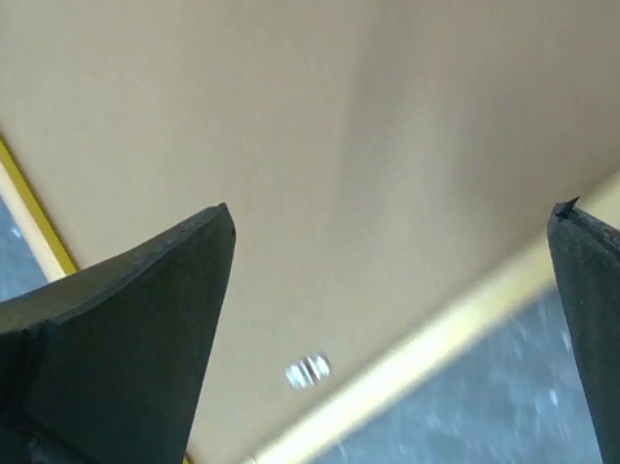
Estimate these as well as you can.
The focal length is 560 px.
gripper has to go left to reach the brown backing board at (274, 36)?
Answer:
yes
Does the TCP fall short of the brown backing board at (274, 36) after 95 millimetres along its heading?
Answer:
yes
